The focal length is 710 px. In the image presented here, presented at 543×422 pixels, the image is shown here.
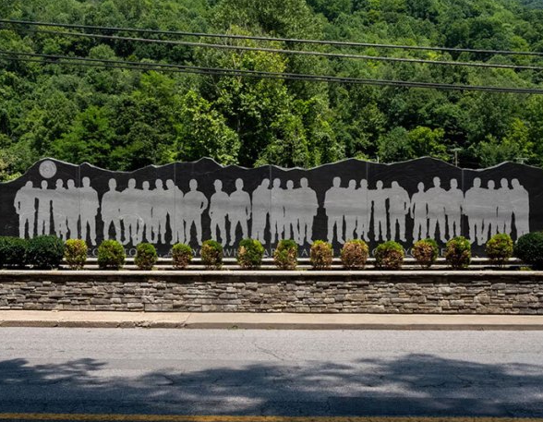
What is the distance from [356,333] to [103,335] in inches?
175

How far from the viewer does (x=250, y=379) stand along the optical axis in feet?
28.0

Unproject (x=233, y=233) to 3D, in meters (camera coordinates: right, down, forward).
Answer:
(-1.24, 0.72, 23.09)

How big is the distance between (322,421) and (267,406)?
2.42ft

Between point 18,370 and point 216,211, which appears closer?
point 18,370

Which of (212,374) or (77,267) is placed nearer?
(212,374)

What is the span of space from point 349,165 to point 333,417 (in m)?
16.8

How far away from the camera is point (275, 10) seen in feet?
155

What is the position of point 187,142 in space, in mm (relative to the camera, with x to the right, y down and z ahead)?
(-5630, -4554, 47602)

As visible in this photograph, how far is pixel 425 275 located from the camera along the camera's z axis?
15.0 metres

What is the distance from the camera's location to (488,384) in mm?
8257

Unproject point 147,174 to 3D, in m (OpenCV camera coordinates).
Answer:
(-4.06, -1.21, 23.36)

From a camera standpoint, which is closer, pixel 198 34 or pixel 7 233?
pixel 198 34

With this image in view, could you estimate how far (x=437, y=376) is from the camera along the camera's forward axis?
28.7 feet

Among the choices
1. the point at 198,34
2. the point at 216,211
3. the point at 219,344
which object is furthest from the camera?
the point at 216,211

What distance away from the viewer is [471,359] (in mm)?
10005

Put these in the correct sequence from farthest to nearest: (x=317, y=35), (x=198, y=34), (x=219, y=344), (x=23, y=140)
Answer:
(x=23, y=140) → (x=317, y=35) → (x=198, y=34) → (x=219, y=344)

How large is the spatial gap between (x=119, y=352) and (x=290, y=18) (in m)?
39.8

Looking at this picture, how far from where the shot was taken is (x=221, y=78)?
142 ft

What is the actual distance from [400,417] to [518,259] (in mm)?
15771

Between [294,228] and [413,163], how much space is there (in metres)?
4.39

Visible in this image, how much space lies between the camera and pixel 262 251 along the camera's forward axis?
19.0 meters

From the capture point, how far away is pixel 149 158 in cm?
6796
